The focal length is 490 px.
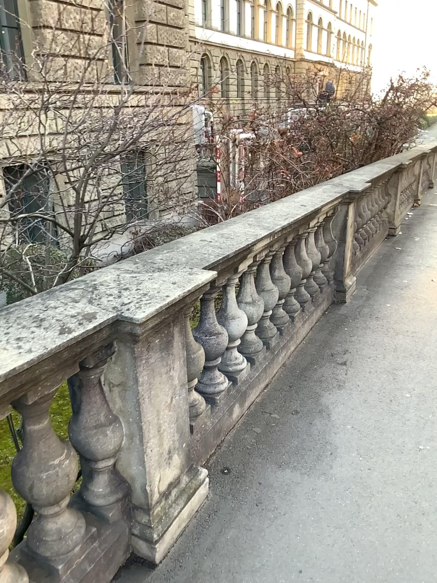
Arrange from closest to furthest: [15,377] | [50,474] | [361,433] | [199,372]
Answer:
[15,377] → [50,474] → [199,372] → [361,433]

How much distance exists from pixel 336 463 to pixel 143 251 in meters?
1.39

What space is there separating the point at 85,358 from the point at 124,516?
0.69 metres

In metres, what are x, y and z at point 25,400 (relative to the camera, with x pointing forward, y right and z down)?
(1.34, -0.53, 0.30)

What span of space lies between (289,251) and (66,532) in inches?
90.8

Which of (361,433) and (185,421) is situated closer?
(185,421)

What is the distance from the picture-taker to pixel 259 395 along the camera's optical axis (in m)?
2.99

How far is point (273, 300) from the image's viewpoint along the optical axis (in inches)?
125

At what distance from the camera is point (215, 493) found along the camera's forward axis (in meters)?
2.23

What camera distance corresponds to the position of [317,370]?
333cm

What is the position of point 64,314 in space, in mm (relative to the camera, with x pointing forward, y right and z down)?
(1430, -447, 66)

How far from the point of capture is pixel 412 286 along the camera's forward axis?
4.85m

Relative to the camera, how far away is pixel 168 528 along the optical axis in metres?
1.94

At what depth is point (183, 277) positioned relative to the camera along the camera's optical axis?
1.78 m

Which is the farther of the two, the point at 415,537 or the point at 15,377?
the point at 415,537

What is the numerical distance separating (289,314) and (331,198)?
0.99 meters

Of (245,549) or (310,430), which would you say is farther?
(310,430)

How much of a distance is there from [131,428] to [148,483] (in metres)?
0.25

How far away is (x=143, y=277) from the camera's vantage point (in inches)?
69.4

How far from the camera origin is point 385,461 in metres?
2.45

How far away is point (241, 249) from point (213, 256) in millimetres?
280

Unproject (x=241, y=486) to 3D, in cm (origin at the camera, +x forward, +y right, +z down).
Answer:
(227, 10, 89)

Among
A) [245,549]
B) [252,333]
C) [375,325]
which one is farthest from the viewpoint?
[375,325]
